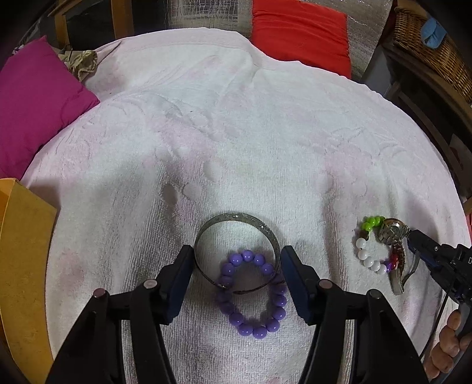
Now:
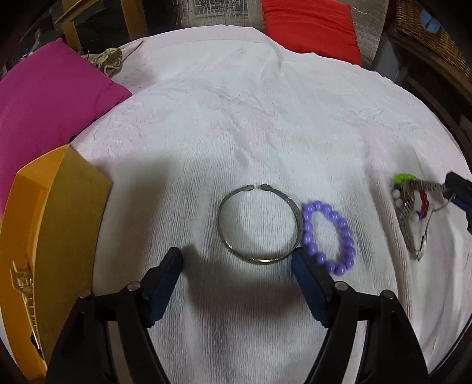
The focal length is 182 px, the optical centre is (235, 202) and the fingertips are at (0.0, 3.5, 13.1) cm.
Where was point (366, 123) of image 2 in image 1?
[337, 148]
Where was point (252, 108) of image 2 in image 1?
[196, 131]
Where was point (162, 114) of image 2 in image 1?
[112, 133]
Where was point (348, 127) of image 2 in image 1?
[311, 154]
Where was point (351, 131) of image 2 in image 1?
[314, 160]
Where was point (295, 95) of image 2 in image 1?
[256, 113]
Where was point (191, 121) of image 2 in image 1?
[133, 145]
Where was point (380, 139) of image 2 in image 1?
[349, 170]
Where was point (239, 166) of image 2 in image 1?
[164, 205]
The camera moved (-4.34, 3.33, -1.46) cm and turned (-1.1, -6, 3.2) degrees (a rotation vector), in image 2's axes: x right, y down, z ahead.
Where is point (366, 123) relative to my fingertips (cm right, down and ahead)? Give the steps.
In image 1: (337, 148)
Lens distortion: too large to triangulate
Depth by eye: about 17.6 cm
Right of the camera: about 17.3 cm
Down from the camera: about -10.4 cm
From the fingertips = (right, down, depth) - fingertips = (17.3, -10.4, 17.6) - (0.0, 3.5, 13.1) = (17.3, -13.9, 4.5) cm
Between the fingers? no
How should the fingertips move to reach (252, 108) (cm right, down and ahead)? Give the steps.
In image 1: (196, 131)
Lens distortion: too large to triangulate
Depth by eye: about 19.0 cm
Right of the camera: about 1.9 cm
Down from the camera: about -10.9 cm
From the fingertips = (right, down, depth) - fingertips = (1.9, -10.9, 19.0) - (0.0, 3.5, 13.1) = (1.9, -14.4, 5.9) cm
Between the fingers? no
